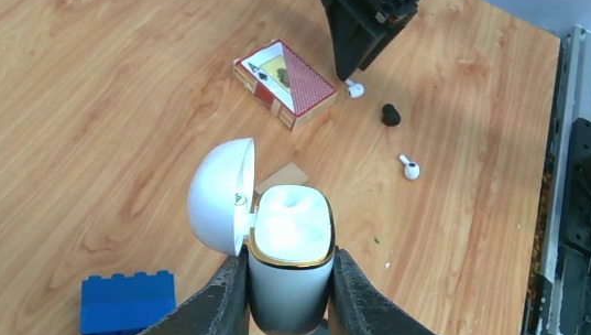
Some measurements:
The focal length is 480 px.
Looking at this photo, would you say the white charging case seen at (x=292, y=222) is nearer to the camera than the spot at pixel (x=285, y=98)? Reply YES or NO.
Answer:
YES
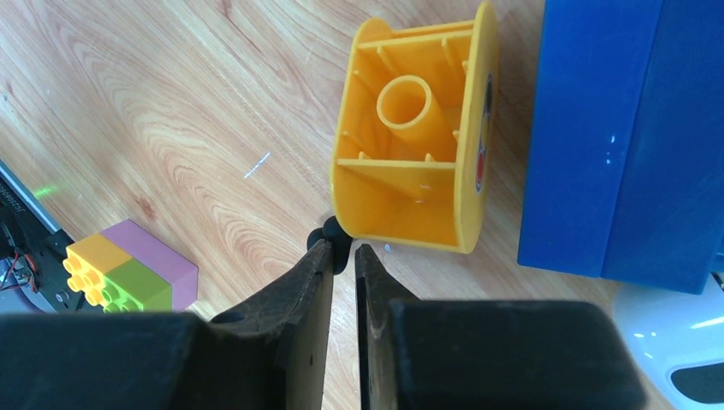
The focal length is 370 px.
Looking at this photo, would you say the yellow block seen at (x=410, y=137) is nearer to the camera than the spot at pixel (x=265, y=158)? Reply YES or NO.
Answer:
YES
